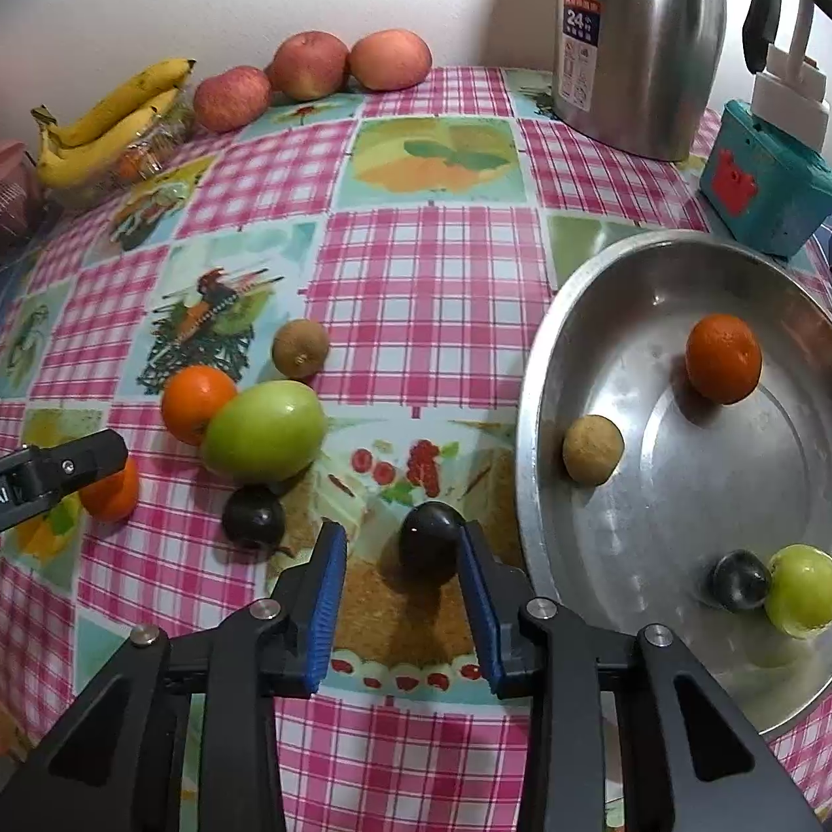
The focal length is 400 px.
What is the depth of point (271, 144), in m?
0.257
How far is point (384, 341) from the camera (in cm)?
18.1
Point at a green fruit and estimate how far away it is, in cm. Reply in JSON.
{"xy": [269, 432], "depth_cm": 14.0}
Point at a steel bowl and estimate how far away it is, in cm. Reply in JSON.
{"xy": [691, 485], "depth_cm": 13.9}
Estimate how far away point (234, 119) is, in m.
0.272
